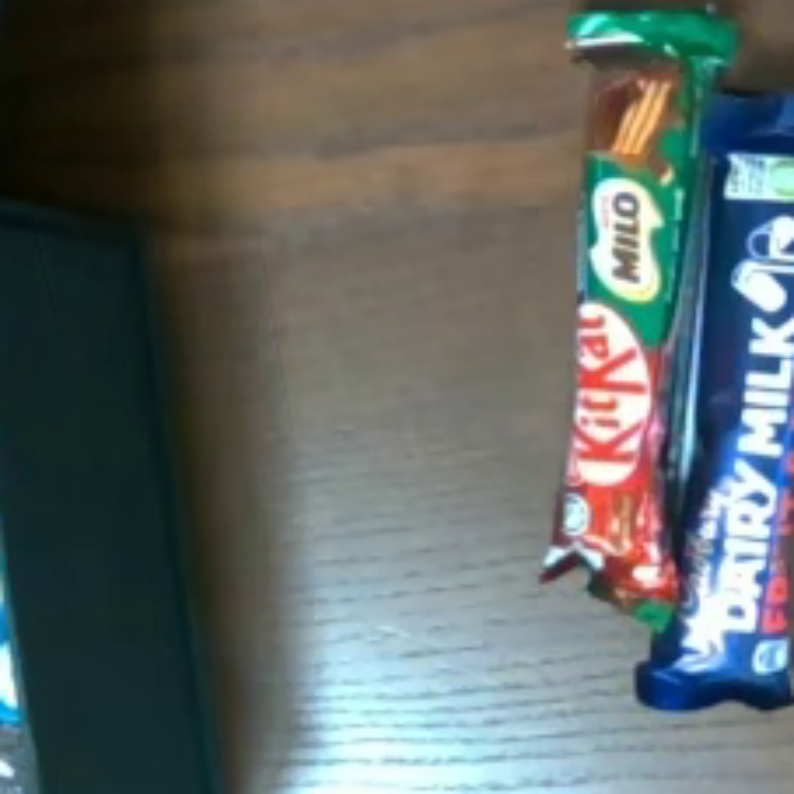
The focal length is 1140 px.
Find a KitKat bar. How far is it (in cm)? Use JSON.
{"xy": [659, 54], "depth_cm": 25.6}
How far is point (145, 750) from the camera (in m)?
0.268
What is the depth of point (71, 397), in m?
0.253
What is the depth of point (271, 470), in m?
0.298
